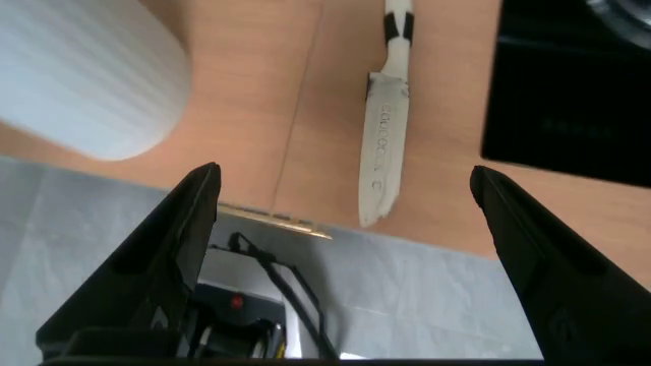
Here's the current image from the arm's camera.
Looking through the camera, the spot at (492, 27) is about 36.4 centimeters away.
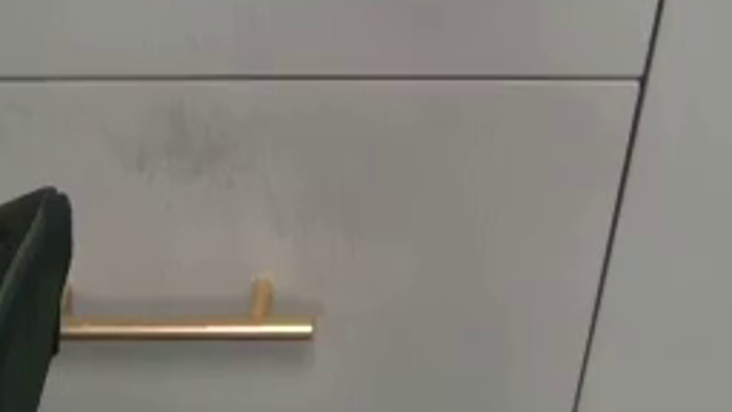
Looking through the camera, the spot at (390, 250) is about 38.7 centimeters away.
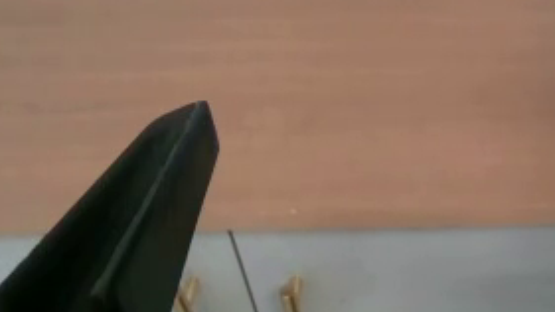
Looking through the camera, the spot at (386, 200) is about 42.4 centimeters away.
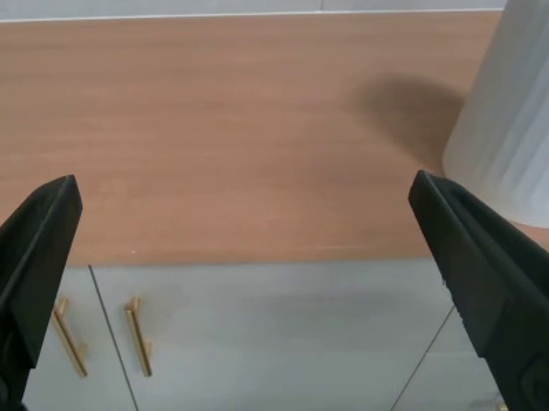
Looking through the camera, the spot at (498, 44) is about 40.5 centimeters away.
